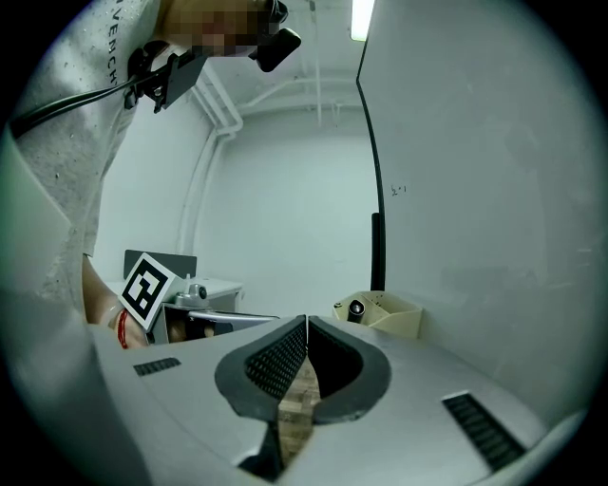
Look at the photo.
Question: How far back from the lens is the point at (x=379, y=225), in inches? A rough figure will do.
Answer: 11 in.

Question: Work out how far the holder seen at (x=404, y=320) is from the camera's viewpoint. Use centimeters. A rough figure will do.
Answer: Roughly 15 cm.

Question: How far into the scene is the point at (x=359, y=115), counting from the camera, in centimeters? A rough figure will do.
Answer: The camera is 174 cm from the point at (x=359, y=115).

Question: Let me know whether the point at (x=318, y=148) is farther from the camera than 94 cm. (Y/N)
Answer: Y

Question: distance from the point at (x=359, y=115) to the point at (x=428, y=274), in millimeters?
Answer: Somewhere around 2663 mm.

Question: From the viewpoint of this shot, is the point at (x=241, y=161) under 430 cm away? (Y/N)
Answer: Y

